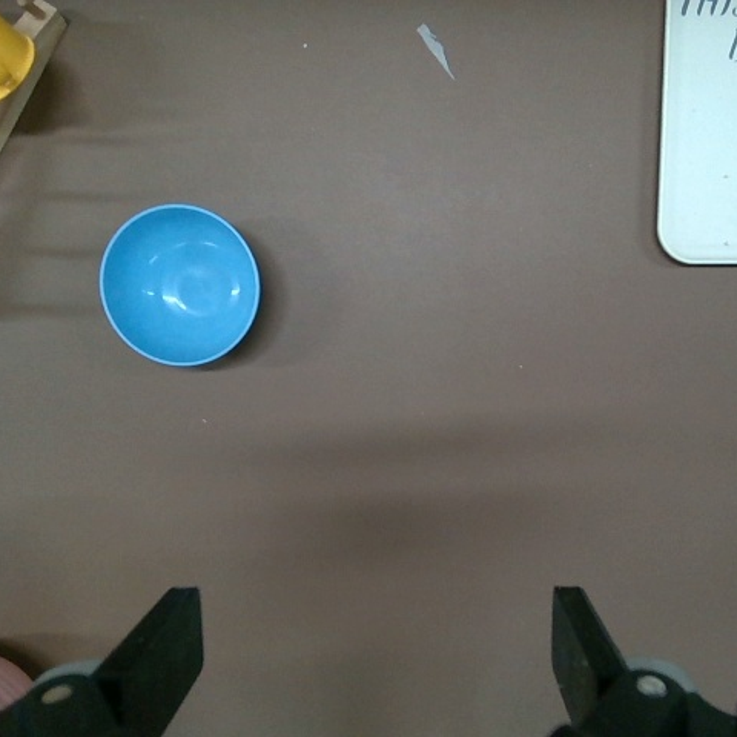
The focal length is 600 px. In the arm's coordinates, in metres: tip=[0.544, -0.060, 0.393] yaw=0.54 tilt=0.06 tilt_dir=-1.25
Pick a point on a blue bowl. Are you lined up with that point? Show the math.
Blue bowl: pixel (181, 284)
Spot straight below the gripper: (411, 379)
Gap right in the image ~ -0.206 m
Gap up in the image ~ 0.092 m
Image right, in the arm's axes = (cos(yaw), sin(yaw)) = (cos(0.54), sin(0.54)) = (0.858, 0.514)
Image up, in the arm's axes = (-sin(yaw), cos(yaw)) = (-0.514, 0.858)
Move = gap right * image right + gap up * image up = -0.206 * (0.858, 0.514) + 0.092 * (-0.514, 0.858) = (-0.224, -0.027) m
Target = tip + move = (0.544, -0.060) + (-0.224, -0.027) = (0.320, -0.087) m
Distance to move = sqrt((-0.224)**2 + (-0.027)**2) = 0.226 m
Lined up (within 0.02 m)? 0.226 >= 0.02, so no
